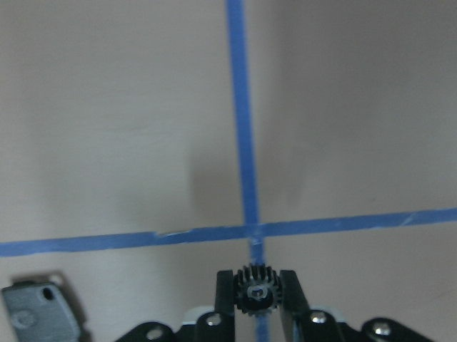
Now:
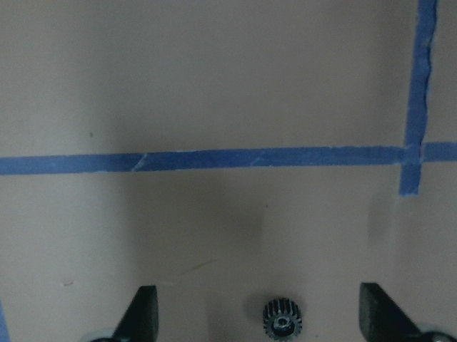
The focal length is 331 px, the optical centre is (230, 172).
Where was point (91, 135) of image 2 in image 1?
[372, 199]
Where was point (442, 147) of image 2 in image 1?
out of view
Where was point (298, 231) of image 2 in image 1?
out of view
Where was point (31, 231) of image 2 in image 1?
[306, 280]
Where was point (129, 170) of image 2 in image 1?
[398, 226]
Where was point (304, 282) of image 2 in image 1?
out of view
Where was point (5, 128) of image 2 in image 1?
[301, 197]
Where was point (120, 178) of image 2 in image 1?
[389, 232]
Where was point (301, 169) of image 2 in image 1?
out of view
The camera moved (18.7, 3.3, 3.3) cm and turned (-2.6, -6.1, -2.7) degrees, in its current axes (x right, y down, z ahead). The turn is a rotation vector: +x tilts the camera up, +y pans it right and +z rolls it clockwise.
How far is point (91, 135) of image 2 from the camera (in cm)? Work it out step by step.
Match in image 1: (372, 199)
Lens distortion: small
With the camera's turn undone = (372, 199) rotated by (2.6, 6.1, 2.7) degrees = (414, 193)
Shift in x = 414 - 91 = 323 px
Pixels from centre = 414 - 230 = 184 px
Depth = (focal length × move right - pixels from centre × move ahead) / shift = (331 × 18.7 - 184 × 3.3) / 323 = (6189.7 - 607.2) / 323 = 5582.5 / 323 = 17.3 cm
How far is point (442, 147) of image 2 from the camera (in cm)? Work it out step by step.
Match in image 1: out of view, so can't triangulate
Depth by eye ≈ 16.3 cm
